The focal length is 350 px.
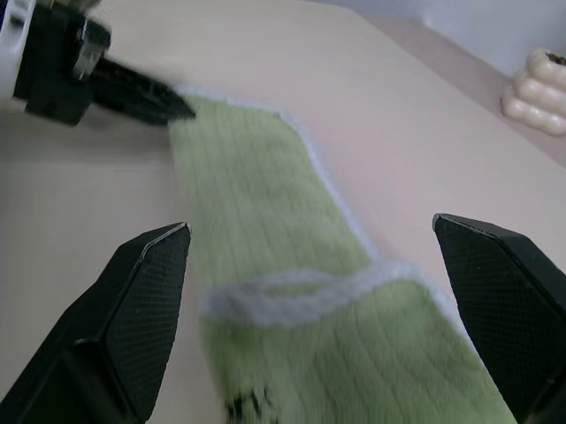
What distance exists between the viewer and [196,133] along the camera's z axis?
0.828 ft

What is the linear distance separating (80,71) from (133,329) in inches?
6.73

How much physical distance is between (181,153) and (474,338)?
0.663ft

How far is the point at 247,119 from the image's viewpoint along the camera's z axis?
0.280 meters

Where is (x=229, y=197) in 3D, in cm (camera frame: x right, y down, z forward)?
(-3.0, -0.8, 21.4)

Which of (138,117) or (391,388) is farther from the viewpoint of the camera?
(138,117)

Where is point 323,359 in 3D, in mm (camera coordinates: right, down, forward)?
(18, 61, 142)

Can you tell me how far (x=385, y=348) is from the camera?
0.148 m

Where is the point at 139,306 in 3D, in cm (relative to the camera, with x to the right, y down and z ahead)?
(-2.7, 1.9, 6.8)

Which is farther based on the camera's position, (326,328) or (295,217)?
(295,217)

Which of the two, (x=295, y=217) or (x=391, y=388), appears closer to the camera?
(x=391, y=388)

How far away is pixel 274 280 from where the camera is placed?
175 mm

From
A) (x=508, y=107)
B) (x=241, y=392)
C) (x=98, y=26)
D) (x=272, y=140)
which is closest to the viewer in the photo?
(x=241, y=392)

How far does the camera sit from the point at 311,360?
0.463 ft

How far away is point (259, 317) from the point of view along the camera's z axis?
6.10 inches

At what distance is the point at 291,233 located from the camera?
200mm

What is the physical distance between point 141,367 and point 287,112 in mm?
265

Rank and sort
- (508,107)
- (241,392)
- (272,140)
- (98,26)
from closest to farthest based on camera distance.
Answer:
(241,392), (98,26), (272,140), (508,107)

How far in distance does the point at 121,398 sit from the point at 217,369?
0.249 ft

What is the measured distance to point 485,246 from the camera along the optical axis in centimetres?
7.8

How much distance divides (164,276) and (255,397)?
0.235ft

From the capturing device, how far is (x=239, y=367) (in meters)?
0.134

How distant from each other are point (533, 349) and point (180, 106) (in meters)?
0.232
